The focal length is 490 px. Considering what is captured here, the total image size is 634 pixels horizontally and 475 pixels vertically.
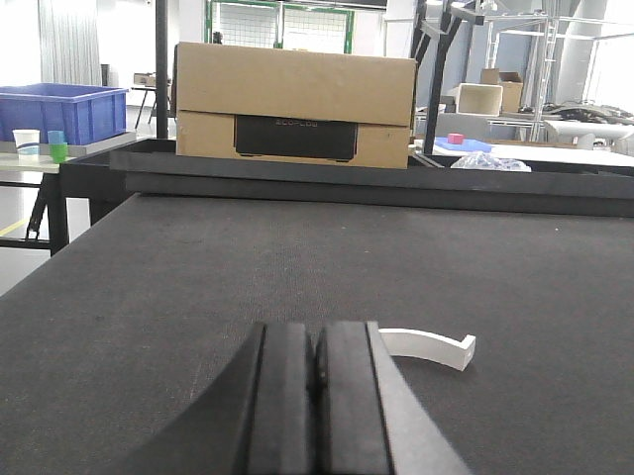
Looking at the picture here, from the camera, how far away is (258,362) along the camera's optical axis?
9.3 cm

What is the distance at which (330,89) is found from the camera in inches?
36.74

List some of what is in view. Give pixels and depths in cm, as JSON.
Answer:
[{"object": "blue bin", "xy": [59, 110], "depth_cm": 141.8}]

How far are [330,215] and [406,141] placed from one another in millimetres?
249

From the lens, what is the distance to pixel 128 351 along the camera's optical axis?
1.398 feet

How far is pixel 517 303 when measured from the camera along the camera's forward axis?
57.4 centimetres

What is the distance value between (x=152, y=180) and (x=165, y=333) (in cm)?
53.1

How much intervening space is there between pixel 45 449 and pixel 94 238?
1.405ft

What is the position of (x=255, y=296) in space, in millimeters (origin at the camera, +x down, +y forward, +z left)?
(90, 545, 57)

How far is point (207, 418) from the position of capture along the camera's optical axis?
0.260 feet

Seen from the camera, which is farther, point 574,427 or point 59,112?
point 59,112

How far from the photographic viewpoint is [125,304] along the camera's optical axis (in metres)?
0.512

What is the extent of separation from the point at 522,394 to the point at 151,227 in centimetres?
56.6

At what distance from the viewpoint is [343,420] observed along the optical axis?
0.079m

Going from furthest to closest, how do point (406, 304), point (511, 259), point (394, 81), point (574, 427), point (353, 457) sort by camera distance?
point (394, 81) → point (511, 259) → point (406, 304) → point (574, 427) → point (353, 457)

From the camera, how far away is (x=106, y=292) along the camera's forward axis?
0.536m

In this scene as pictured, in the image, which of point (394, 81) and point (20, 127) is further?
point (20, 127)

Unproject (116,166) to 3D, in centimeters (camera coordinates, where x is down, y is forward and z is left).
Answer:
(-9.1, 91.4, 35.3)
